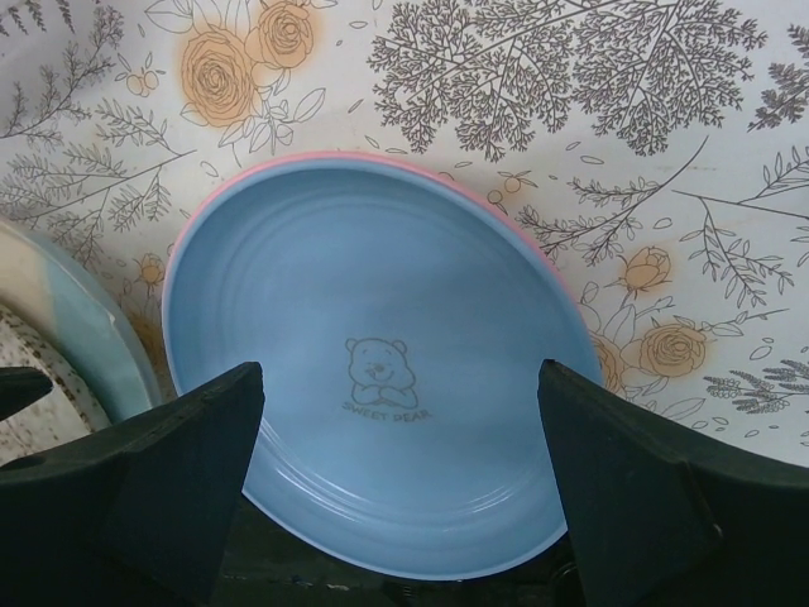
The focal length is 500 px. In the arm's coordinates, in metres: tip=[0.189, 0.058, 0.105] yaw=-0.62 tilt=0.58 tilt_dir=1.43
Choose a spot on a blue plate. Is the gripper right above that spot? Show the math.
Blue plate: at (400, 316)
Spot straight below the gripper: (444, 306)
Offset right in the picture ≈ -0.019 m
Offset up in the picture ≈ -0.008 m
Picture right, in the arm's axes = (cos(yaw), sin(yaw)) = (cos(-0.62), sin(-0.62)) = (0.814, -0.581)
Picture up, in the arm's axes = (-sin(yaw), cos(yaw)) = (0.581, 0.814)
Move = offset right × picture right + offset up × picture up = -0.019 × (0.814, -0.581) + (-0.008) × (0.581, 0.814) = (-0.020, 0.005) m
New position = tip + move = (0.189, 0.058) + (-0.020, 0.005) = (0.169, 0.063) m
Distance to move = √((-0.020)² + 0.005²) = 0.021 m
Lined up (within 0.02 m)? 0.021 ≥ 0.02, so no
